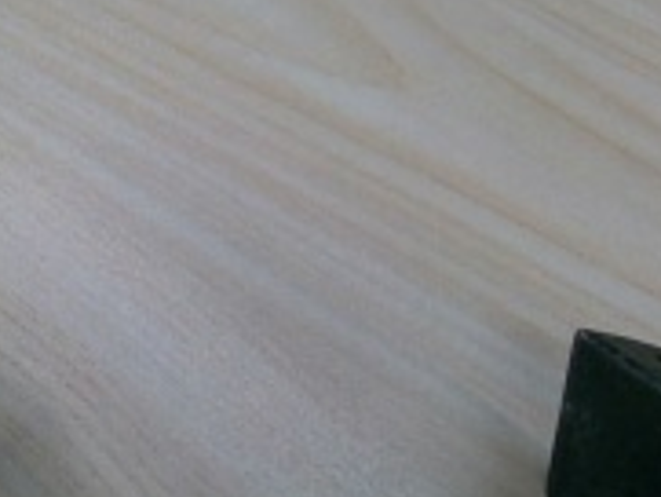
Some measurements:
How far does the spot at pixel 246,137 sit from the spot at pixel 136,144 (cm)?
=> The distance is about 2 centimetres.
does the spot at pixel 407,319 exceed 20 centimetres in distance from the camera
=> No.
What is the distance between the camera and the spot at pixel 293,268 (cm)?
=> Maybe 12 centimetres.
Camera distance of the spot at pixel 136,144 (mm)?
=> About 129 millimetres from the camera.
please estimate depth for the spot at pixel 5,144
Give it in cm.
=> Looks like 12 centimetres.
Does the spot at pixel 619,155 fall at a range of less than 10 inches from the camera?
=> Yes.
